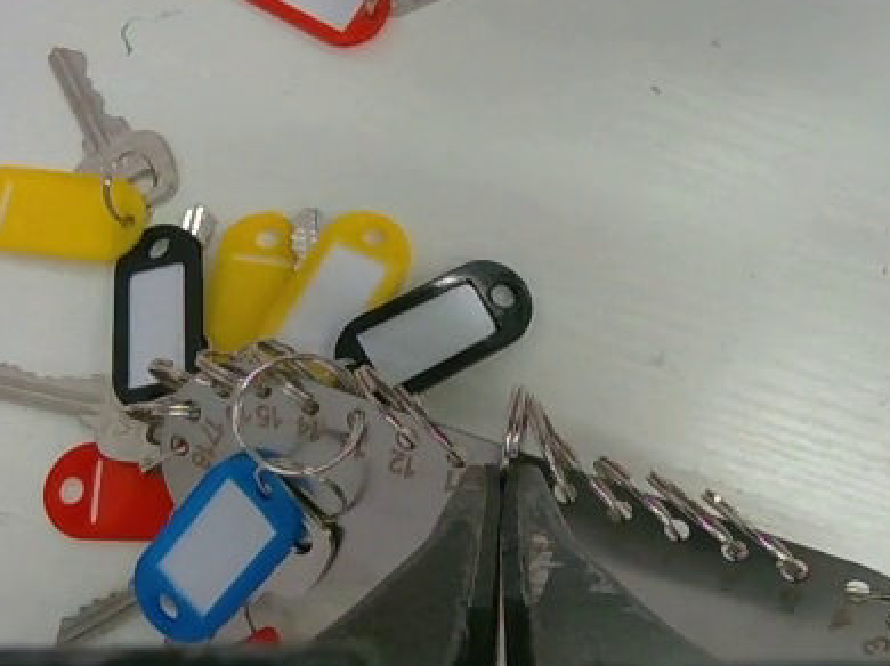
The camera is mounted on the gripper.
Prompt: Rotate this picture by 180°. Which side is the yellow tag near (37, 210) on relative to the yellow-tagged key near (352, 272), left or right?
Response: Right

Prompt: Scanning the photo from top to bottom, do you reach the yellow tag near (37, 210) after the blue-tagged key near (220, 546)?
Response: No

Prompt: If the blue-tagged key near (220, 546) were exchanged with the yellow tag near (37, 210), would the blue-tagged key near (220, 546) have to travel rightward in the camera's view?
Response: No

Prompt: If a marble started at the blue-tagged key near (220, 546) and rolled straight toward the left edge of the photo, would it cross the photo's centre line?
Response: No

